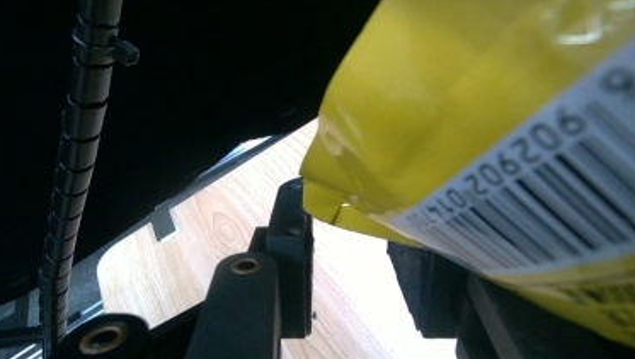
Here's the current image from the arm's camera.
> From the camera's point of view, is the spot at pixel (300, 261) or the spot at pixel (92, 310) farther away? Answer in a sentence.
The spot at pixel (92, 310) lies farther out.
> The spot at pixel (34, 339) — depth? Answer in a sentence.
I'd estimate 109.9 cm.
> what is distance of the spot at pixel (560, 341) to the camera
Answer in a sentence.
The camera is 5.4 cm from the spot at pixel (560, 341).
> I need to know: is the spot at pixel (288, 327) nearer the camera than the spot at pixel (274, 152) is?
yep
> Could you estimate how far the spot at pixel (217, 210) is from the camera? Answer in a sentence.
That's 37.5 cm.
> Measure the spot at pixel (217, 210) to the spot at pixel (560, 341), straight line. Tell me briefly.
Just about 34.9 cm.
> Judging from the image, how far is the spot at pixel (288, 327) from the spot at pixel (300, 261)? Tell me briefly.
Just about 1.6 cm.
